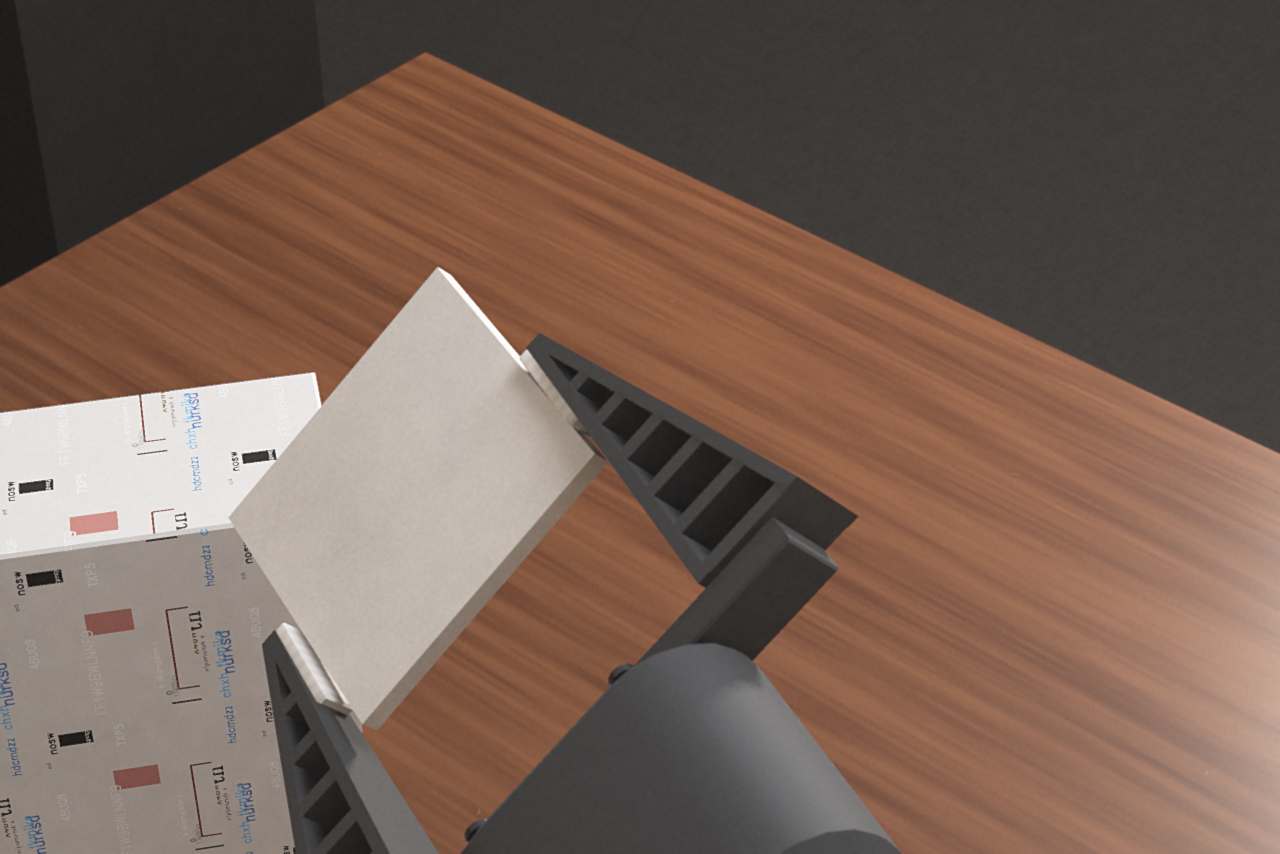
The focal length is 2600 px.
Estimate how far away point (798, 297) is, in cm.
101.2
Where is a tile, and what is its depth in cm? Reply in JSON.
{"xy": [413, 496], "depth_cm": 46.2}
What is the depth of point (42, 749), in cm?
61.8
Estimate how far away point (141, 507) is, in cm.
59.2
